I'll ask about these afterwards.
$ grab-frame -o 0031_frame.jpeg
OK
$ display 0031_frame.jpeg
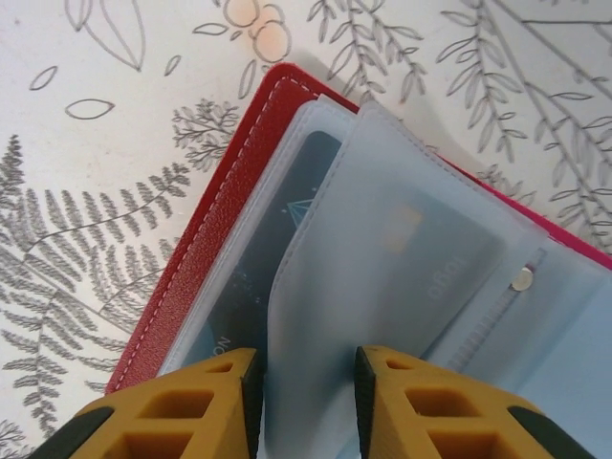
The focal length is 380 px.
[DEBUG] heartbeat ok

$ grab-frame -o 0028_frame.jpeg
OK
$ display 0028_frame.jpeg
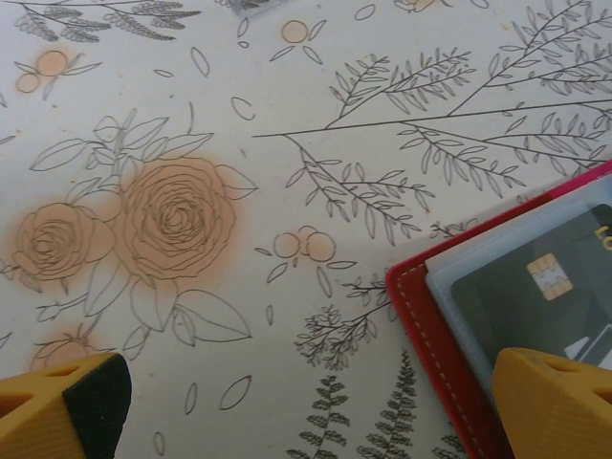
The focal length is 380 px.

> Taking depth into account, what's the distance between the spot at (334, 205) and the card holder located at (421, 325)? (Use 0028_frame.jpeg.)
4.4 cm
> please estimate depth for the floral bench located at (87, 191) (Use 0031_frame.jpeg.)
10.1 cm
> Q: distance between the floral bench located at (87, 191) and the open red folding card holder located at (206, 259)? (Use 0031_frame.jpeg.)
3.7 cm
